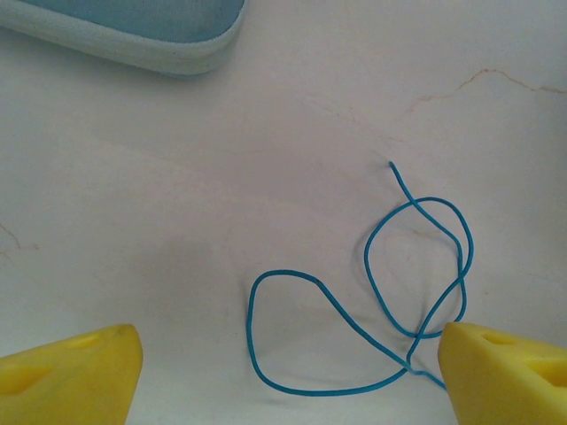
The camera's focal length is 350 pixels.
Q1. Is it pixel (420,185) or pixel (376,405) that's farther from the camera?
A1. Pixel (420,185).

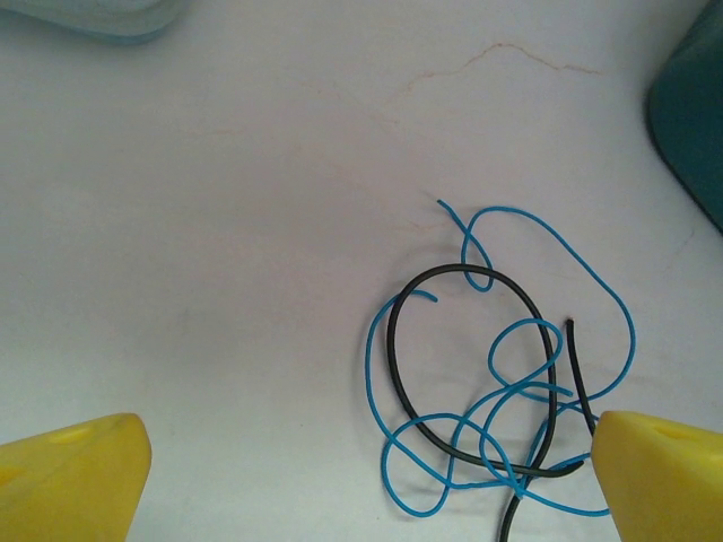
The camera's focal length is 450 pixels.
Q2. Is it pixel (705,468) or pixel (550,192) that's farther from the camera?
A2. Pixel (550,192).

